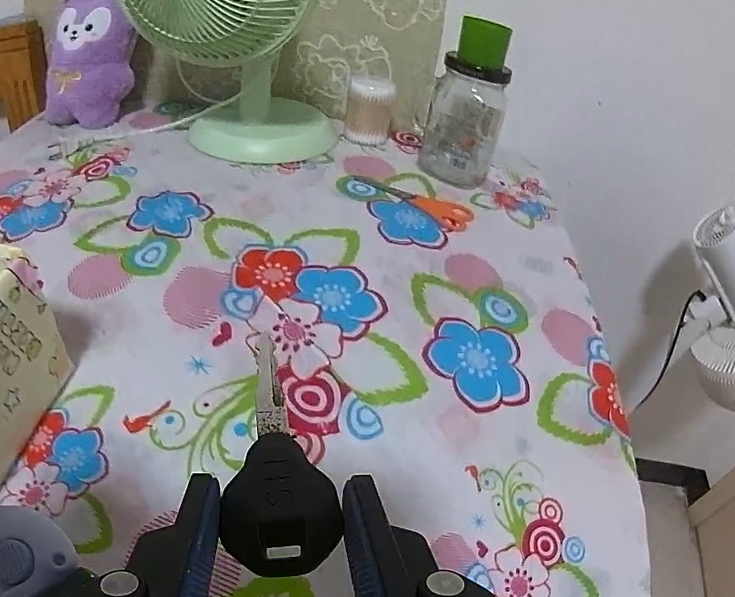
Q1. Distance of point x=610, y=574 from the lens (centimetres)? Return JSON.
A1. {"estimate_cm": 23}

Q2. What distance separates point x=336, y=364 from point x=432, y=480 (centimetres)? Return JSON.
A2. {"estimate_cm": 10}

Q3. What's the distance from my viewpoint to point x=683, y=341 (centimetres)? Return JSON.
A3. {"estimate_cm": 62}

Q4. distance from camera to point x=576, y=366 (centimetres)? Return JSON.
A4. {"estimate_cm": 36}

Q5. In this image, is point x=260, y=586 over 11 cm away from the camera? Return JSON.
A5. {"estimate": true}

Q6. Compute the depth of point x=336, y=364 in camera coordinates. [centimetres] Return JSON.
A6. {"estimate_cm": 31}

